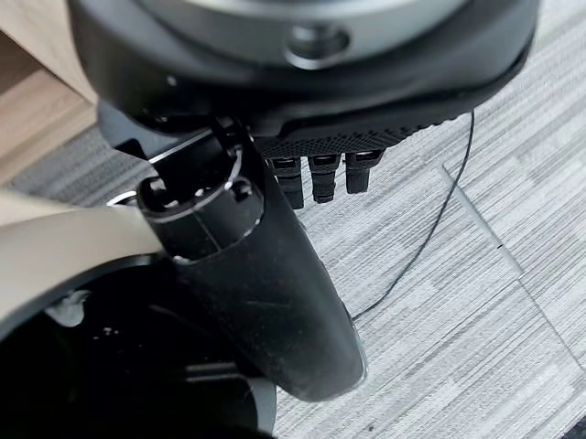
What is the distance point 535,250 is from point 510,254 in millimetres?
60

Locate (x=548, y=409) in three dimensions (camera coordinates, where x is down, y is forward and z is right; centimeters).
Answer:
(40.7, 61.8, 58.0)

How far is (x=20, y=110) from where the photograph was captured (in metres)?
0.556

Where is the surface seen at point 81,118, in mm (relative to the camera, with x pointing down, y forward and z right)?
(-233, 583, -442)

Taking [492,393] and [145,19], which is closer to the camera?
[145,19]

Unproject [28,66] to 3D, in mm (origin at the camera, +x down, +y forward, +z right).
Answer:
(-336, 563, -541)

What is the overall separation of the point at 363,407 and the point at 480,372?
10.71 inches

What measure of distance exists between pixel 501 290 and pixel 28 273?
79.4cm

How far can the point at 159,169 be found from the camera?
0.060 metres

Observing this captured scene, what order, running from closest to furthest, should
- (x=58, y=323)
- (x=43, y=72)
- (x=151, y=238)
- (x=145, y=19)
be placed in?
(x=145, y=19) → (x=151, y=238) → (x=58, y=323) → (x=43, y=72)

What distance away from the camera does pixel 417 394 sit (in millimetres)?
612

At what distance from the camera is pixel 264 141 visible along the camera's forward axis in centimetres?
7.1

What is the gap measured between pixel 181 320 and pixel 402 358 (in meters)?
0.661

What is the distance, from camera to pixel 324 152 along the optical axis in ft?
0.271

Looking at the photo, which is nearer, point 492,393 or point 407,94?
point 407,94

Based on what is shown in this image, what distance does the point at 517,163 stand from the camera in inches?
25.80

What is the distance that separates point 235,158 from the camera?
6.1 cm

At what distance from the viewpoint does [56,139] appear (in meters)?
0.590

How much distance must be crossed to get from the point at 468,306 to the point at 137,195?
2.425 feet

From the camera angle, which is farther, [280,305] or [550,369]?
[550,369]

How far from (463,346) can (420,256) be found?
0.717 ft

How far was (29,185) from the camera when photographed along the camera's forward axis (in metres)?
0.610

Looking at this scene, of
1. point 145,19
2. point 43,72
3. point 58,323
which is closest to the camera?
point 145,19
